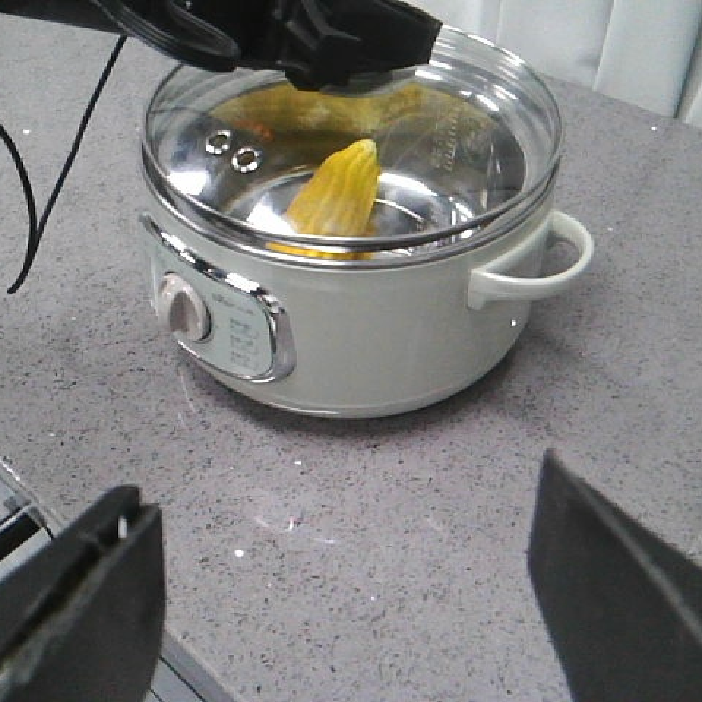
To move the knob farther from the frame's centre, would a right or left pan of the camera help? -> right
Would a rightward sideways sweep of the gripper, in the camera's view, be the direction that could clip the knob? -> no
